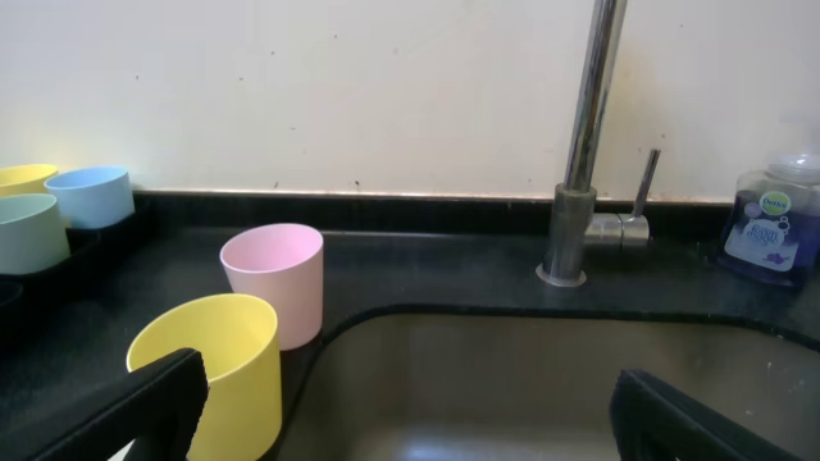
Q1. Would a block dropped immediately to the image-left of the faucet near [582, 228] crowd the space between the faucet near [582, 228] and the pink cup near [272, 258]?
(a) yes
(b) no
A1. a

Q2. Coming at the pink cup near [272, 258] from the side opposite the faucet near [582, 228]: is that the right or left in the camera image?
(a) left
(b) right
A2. a

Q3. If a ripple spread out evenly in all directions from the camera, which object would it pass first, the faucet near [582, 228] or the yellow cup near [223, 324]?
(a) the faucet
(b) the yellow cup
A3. b

